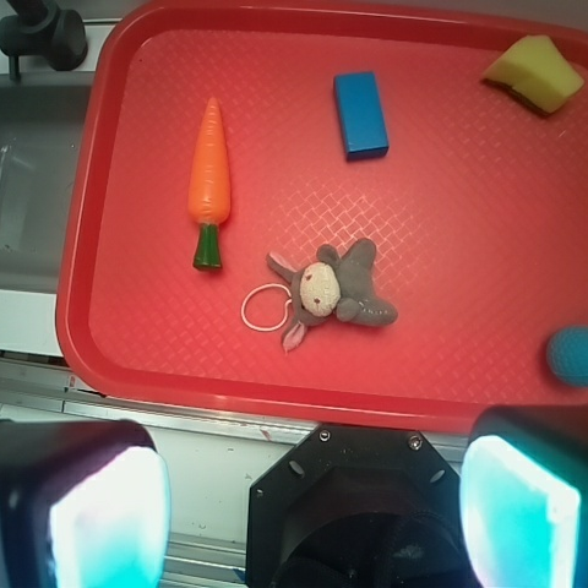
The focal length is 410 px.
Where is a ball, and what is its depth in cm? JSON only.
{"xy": [581, 357], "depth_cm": 24.4}
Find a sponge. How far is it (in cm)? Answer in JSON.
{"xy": [532, 72], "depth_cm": 27.0}
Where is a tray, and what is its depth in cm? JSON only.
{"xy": [350, 386], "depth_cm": 27.6}
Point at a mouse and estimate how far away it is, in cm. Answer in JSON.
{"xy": [330, 289], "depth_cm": 24.1}
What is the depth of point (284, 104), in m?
0.296
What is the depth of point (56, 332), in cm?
27.4
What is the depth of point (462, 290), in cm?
28.1
